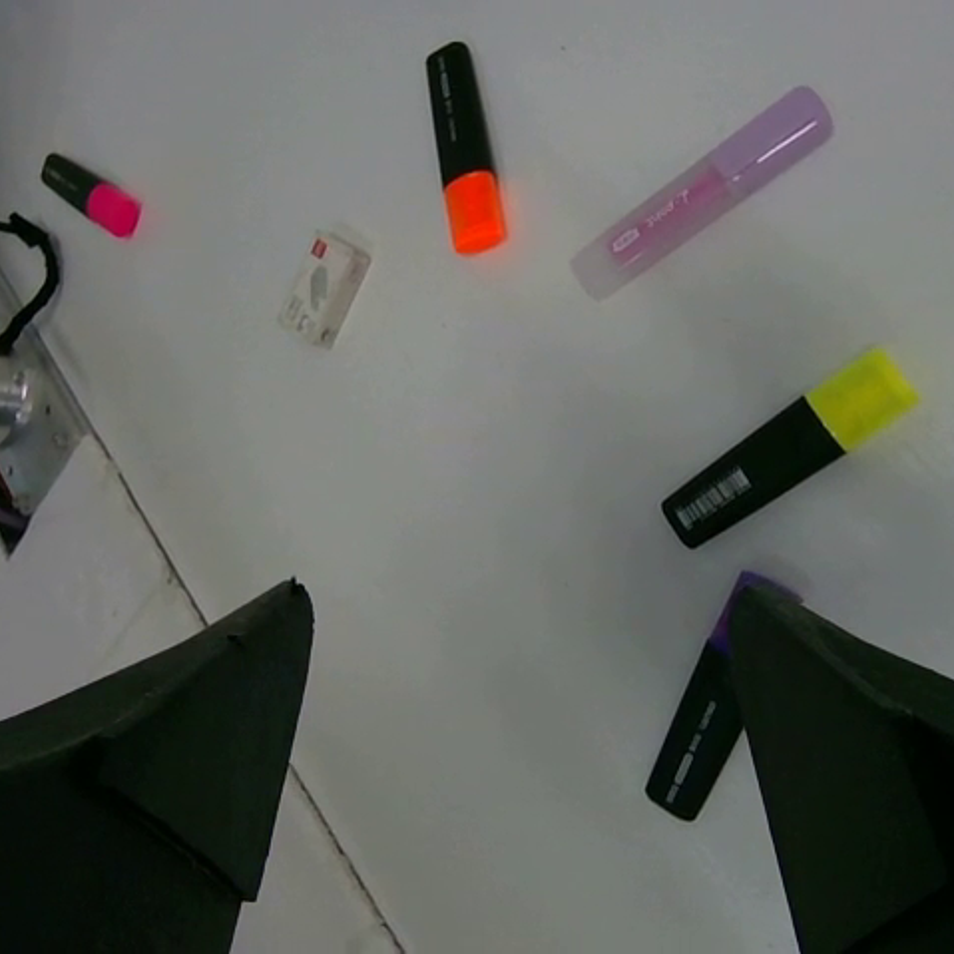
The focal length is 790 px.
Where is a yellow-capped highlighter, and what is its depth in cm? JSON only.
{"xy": [867, 395], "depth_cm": 28.7}
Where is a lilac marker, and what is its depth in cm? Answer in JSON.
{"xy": [795, 126], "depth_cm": 30.5}
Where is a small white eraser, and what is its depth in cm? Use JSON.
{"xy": [335, 265], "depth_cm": 41.0}
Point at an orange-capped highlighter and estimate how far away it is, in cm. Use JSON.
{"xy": [473, 202], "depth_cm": 36.8}
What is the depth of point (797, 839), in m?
0.11
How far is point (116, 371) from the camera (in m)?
0.51
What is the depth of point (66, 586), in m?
0.53
